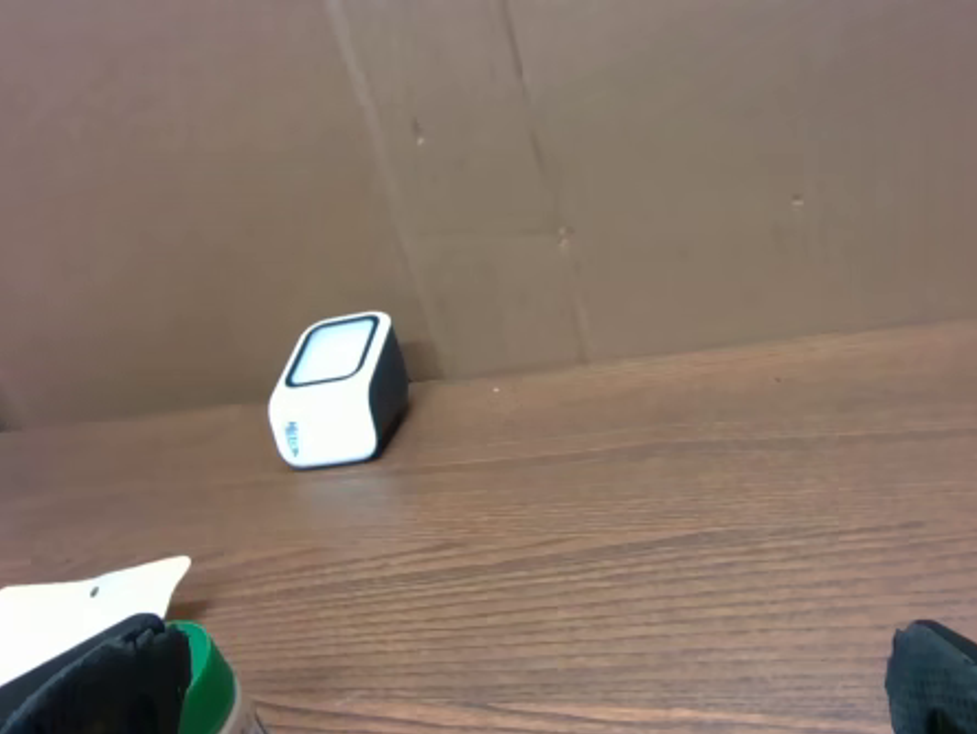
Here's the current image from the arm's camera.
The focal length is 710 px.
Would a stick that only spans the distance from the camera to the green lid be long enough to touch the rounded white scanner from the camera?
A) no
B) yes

A

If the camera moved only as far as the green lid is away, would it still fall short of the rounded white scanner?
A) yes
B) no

A

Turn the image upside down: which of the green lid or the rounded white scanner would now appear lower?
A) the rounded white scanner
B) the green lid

A

